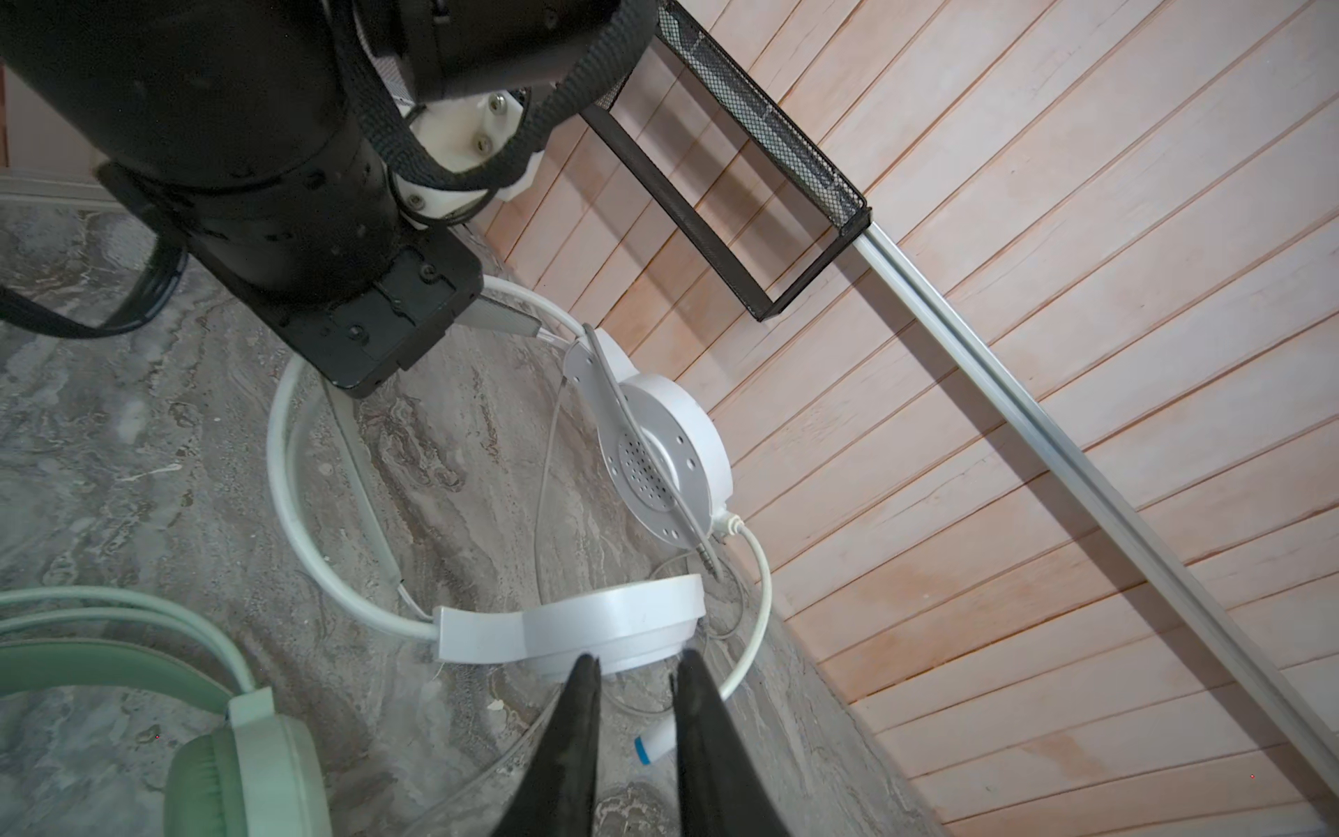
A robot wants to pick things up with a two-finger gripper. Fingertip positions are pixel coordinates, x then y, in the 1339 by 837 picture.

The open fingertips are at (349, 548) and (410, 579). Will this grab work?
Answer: No

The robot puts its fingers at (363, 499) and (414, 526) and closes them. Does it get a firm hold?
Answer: No

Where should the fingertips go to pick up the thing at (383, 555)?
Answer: [[337, 478], [428, 575]]

